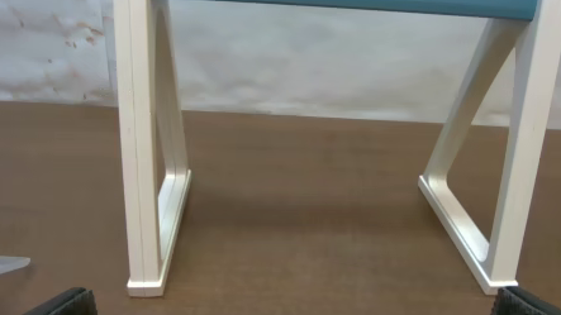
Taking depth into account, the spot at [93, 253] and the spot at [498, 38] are 37.3 cm apart.
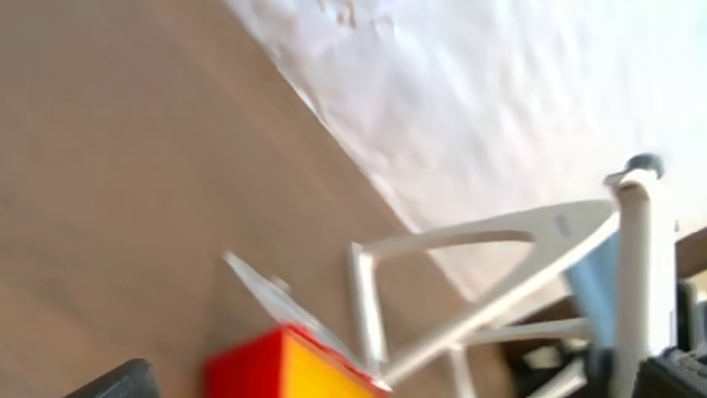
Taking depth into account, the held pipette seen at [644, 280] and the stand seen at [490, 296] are 24.4 cm apart.
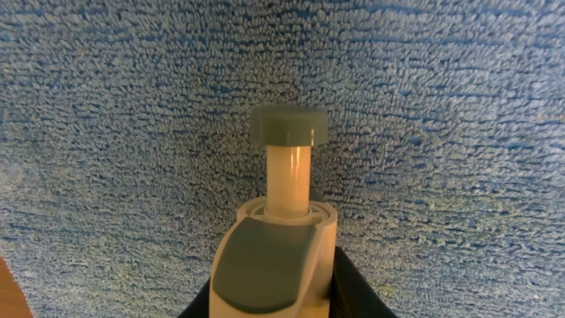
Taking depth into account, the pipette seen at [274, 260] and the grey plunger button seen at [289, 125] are 3.2 cm apart.
